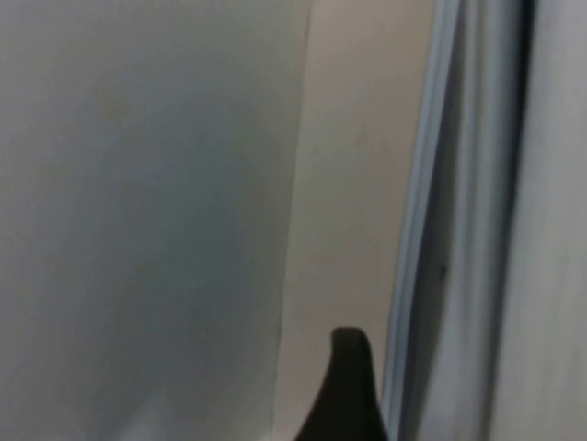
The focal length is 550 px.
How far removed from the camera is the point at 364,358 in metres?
0.095

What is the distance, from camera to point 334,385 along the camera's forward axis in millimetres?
85

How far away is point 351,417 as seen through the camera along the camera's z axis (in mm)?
75

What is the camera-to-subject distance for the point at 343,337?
0.106 meters
